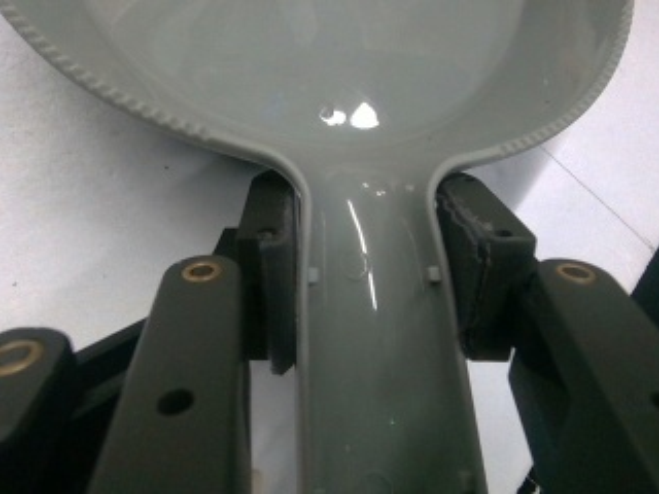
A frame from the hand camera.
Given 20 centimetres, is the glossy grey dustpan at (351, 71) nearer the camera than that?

Yep

